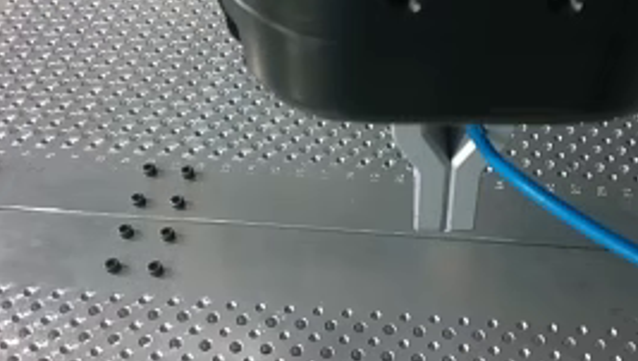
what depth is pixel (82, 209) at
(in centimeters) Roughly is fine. 57 centimeters
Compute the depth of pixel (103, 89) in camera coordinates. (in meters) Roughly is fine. 0.66 meters
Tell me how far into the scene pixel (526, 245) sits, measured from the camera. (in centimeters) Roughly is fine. 53 centimeters
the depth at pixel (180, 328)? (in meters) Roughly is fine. 0.50 meters
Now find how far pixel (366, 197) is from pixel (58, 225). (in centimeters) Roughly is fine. 23 centimeters
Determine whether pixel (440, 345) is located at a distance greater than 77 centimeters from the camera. no
